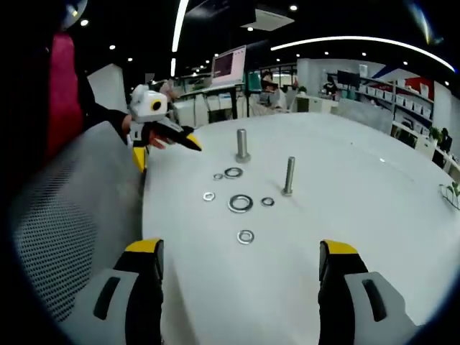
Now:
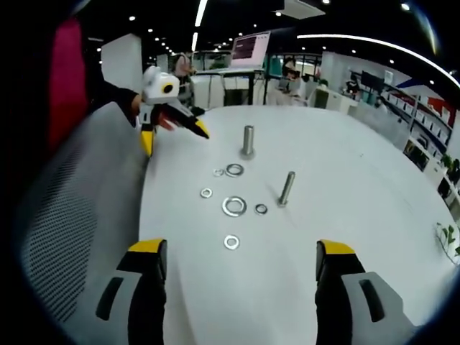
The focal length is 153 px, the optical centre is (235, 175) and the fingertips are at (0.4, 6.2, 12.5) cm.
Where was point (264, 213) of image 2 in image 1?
[271, 205]
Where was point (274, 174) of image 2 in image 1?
[274, 169]
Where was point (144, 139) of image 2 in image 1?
[136, 155]
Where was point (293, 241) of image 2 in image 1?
[306, 224]
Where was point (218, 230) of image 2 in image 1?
[227, 227]
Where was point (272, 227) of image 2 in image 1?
[282, 216]
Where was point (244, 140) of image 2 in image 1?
[238, 144]
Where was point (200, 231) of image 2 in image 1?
[209, 231]
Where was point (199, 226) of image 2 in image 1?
[207, 226]
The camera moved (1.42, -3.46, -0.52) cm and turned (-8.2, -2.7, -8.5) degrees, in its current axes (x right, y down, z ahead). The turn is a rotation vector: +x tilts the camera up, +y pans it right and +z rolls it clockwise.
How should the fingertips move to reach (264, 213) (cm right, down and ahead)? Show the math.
In image 1: (271, 205)
Lens distortion: small
Corrected for the turn = (271, 205) rotated by (8.2, 2.7, 8.5) degrees = (275, 188)
Shift in y = 188 - 213 = -25 px
Pixels from centre = 188 - 175 = 13 px
Depth = (focal length × move down - pixels from centre × move ahead) / shift = (153 × (-3.46) - 13 × (-0.52)) / (-25) = (-529.38 - (-6.76)) / (-25) = -522.62 / (-25) = 20.9 cm
Right of the camera ≈ 4.1 cm
Down from the camera ≈ 5.4 cm
Offset = (right, down, depth) - fingertips = (4.1, 5.4, 20.9) - (0.4, 6.2, 12.5) = (3.7, -0.8, 8.4) cm
Would closing now pinch that exact spot? no
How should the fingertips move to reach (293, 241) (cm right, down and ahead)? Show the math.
In image 1: (306, 224)
Lens distortion: large, but it has little effect on this depth
Corrected for the turn = (306, 224) rotated by (8.2, 2.7, 8.5) degrees = (306, 212)
Shift in y = 212 - 241 = -29 px
Pixels from centre = 212 - 175 = 37 px
Depth = (focal length × move down - pixels from centre × move ahead) / shift = (153 × (-3.46) - 37 × (-0.52)) / (-29) = (-529.38 - (-19.24)) / (-29) = -510.14 / (-29) = 17.6 cm
Right of the camera ≈ 7.6 cm
Down from the camera ≈ 8.6 cm
Offset = (right, down, depth) - fingertips = (7.6, 8.6, 17.6) - (0.4, 6.2, 12.5) = (7.2, 2.4, 5.1) cm
Would closing now pinch that exact spot? no
